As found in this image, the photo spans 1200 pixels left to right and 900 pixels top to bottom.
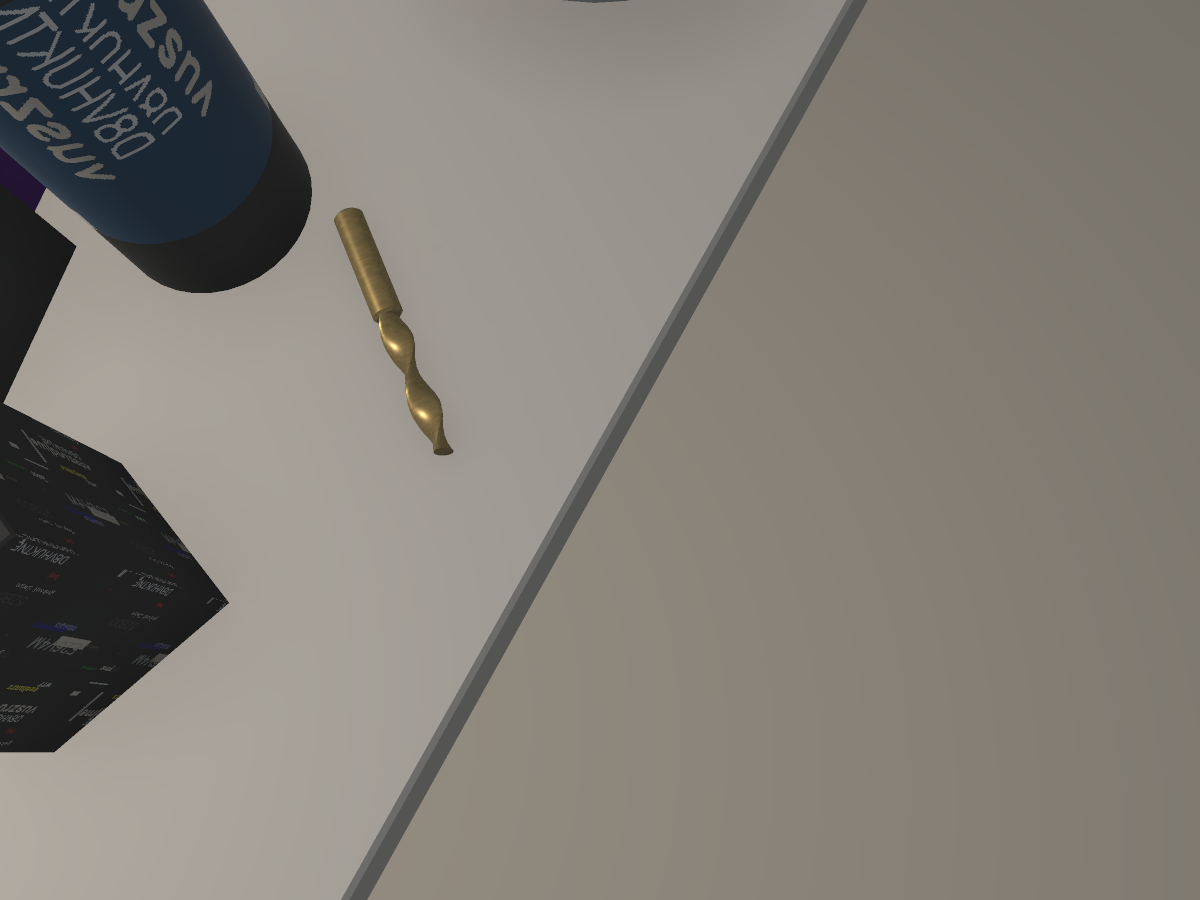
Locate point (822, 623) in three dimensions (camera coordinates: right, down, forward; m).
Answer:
(0.211, 0.165, 0.993)

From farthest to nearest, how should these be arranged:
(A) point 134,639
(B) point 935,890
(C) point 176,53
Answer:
(B) point 935,890 → (A) point 134,639 → (C) point 176,53

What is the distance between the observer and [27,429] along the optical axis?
310 millimetres

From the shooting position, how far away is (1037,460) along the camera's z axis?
1.020 metres

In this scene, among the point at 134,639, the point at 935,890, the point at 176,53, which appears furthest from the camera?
the point at 935,890

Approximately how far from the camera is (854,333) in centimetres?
107.0

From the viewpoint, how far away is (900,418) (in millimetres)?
1042

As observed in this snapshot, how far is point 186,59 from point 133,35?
23mm

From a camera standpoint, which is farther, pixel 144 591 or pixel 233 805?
pixel 233 805

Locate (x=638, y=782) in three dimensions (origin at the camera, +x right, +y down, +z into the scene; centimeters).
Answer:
(3.6, 30.7, 96.7)

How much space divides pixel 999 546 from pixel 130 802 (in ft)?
2.783

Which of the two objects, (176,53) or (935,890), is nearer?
(176,53)

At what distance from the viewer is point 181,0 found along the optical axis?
0.296 m

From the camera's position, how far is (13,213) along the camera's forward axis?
0.366 metres

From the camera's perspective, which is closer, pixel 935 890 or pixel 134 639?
pixel 134 639

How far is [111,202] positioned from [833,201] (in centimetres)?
90.2

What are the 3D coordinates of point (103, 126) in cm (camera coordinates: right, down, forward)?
(-13.9, -9.1, 29.3)

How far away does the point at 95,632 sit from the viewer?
1.003 feet

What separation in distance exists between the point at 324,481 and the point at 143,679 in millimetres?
89

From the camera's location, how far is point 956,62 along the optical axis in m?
1.147

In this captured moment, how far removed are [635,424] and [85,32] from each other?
0.817 meters

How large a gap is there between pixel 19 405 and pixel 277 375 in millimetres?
97

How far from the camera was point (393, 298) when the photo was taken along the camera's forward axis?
0.374 metres
